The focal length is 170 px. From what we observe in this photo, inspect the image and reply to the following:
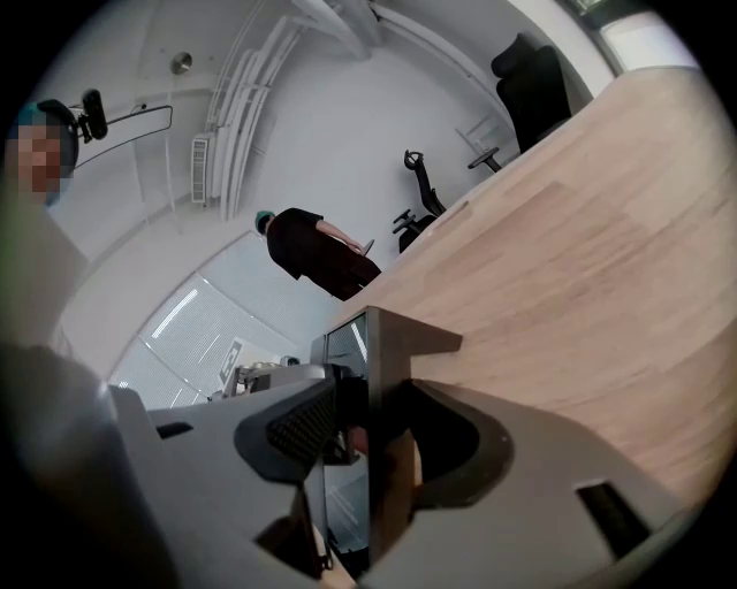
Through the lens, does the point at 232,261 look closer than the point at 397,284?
No

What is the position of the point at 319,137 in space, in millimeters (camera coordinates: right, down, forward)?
(-582, -1776, 1526)

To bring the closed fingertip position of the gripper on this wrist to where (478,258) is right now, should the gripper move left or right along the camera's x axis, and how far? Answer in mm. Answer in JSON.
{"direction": "right", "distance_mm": 146}

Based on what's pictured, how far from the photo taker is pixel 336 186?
1.866 metres

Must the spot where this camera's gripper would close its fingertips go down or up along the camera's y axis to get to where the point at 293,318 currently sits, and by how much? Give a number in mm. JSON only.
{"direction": "down", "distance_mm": 268}

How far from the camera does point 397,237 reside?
2.083 metres

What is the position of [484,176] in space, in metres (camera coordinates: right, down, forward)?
(1.131, -1.185, 1.366)

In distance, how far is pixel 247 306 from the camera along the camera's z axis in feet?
6.327

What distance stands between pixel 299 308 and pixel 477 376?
250.5cm

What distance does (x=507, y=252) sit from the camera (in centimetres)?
16.3

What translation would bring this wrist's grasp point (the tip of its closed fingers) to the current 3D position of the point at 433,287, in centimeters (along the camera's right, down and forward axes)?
(10.2, -6.5, 15.0)

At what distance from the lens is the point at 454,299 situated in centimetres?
19.9

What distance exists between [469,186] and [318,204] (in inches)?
70.42

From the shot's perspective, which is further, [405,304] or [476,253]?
[405,304]

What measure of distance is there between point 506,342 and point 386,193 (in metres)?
2.043

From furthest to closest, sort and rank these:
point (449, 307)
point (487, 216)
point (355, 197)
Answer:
1. point (355, 197)
2. point (487, 216)
3. point (449, 307)

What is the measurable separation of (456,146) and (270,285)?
2755 millimetres

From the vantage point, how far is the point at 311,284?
265.0 centimetres

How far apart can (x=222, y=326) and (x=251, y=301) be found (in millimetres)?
471

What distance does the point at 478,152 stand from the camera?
1217 mm

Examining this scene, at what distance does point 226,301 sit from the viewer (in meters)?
1.789

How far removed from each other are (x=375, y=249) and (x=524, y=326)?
2247mm

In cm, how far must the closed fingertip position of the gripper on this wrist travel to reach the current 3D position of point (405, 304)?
20.6

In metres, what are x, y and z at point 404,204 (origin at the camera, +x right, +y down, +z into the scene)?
(0.376, -1.016, 1.807)

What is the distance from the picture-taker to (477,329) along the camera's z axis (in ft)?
0.478

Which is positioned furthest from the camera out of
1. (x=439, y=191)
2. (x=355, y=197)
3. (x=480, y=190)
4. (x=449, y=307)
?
(x=355, y=197)

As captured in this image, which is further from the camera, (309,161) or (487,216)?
(309,161)
